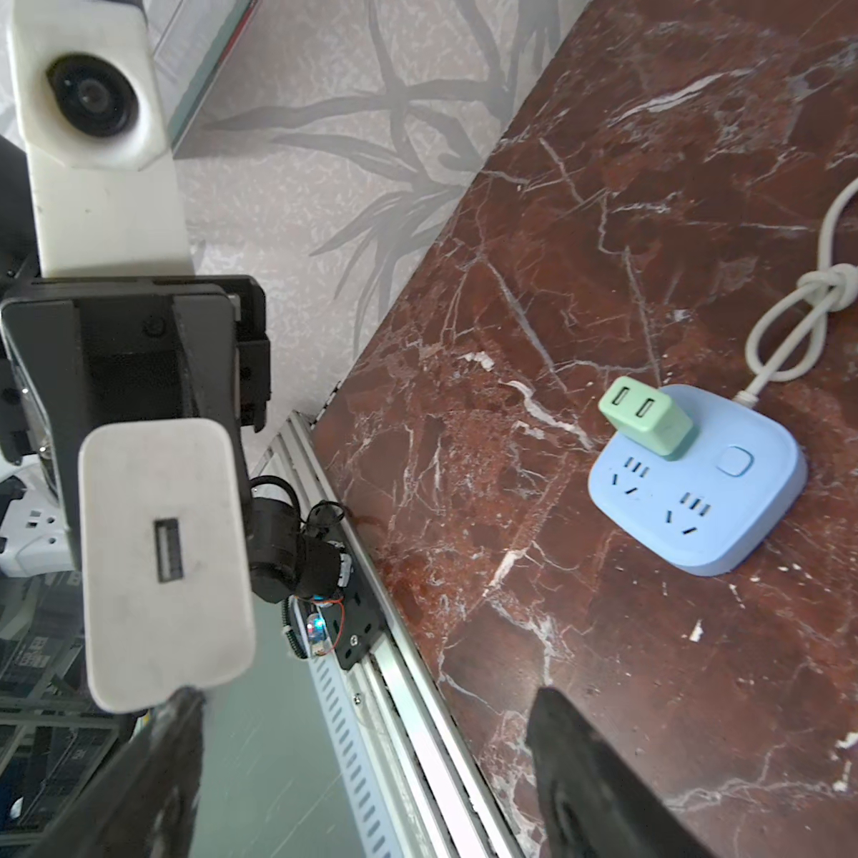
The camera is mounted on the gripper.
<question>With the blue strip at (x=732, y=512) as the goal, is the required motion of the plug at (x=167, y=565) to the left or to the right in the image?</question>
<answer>Right</answer>
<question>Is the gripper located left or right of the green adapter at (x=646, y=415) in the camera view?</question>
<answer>Left</answer>
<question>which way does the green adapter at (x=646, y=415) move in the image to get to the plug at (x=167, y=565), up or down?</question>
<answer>Down</answer>
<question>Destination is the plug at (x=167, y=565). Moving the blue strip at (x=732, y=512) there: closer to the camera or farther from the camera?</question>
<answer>Closer</answer>
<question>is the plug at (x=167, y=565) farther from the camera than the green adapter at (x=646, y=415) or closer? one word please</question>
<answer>Closer</answer>
